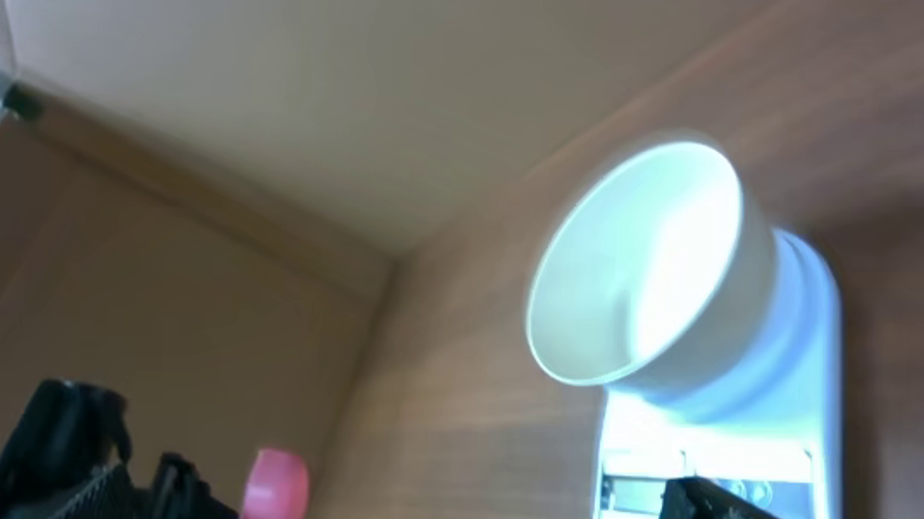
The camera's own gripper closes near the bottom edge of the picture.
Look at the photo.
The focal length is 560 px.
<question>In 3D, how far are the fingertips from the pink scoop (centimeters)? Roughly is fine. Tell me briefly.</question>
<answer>It measures 34 cm.</answer>
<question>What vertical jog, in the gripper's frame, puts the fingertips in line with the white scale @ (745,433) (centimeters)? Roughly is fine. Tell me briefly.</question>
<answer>Move the gripper 13 cm down.</answer>
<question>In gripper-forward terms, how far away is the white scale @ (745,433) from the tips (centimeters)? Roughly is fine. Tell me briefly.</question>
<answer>About 18 cm along the axis.</answer>
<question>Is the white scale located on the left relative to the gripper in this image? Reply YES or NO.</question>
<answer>NO</answer>
